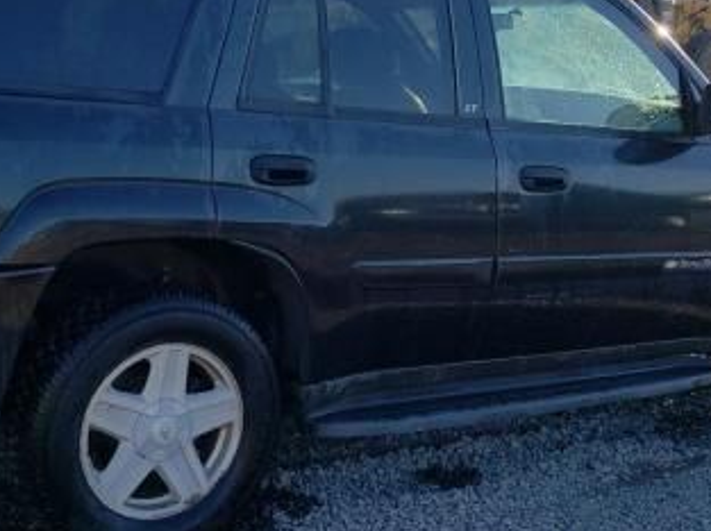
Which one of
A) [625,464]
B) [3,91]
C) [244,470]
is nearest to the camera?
[3,91]

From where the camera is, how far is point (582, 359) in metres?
4.28

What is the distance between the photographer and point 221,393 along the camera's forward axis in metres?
3.41

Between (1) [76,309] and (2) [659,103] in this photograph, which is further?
(2) [659,103]

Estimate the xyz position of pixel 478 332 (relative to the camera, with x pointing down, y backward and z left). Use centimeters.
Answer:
(23, -392, -43)

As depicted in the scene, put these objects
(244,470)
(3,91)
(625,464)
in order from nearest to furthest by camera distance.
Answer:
1. (3,91)
2. (244,470)
3. (625,464)

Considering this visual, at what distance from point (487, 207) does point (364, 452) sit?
1.17 m

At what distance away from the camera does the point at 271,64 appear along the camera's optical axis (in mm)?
3429

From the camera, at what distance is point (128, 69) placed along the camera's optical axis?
3.18 m

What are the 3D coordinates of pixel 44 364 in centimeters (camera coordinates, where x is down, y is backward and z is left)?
(28, -312, 88)

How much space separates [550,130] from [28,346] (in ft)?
6.43

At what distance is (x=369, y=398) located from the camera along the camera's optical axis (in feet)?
12.3

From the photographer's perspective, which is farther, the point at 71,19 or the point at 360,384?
the point at 360,384

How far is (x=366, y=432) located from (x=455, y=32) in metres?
1.40

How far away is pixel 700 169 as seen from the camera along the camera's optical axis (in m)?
4.39

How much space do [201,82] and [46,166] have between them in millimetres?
553

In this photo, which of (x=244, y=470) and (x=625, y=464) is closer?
(x=244, y=470)

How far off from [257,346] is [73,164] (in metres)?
0.80

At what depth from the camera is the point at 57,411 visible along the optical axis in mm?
3083

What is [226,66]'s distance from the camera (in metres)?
3.32

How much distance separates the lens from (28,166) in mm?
2941

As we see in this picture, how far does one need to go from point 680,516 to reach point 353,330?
1.34 meters

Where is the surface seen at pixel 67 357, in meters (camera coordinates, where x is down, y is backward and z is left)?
(0.26, -3.10, 0.81)
